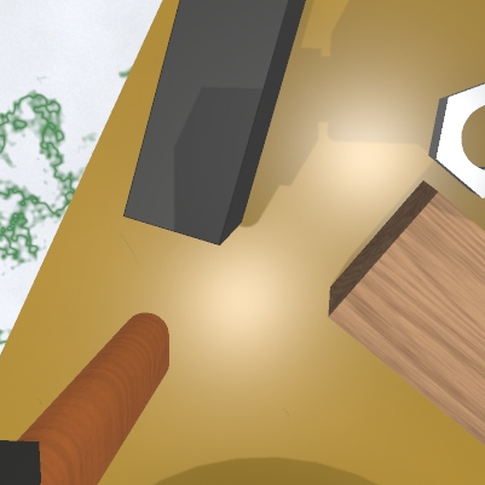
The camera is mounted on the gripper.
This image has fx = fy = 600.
- offset to the block @ (217, 90), gripper frame: left: 31 mm; up: 58 mm; forward: 33 mm
- the block @ (456, 318) ahead of fingertips along the approach axis: 37 mm
- the block @ (456, 318) horizontal side vs hand: right
- pixel (163, 456) left or right of hand: left
- required lateral move for pixel (45, 341): left
